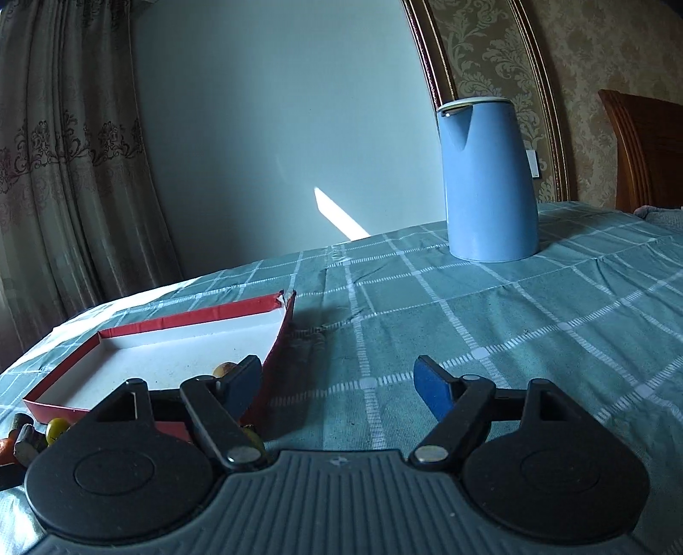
From the camera's point of view, which is nearer: the surface at (486, 178) or the surface at (432, 371)?
the surface at (432, 371)
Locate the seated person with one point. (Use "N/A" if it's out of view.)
N/A
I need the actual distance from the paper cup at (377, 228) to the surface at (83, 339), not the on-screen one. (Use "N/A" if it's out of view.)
N/A
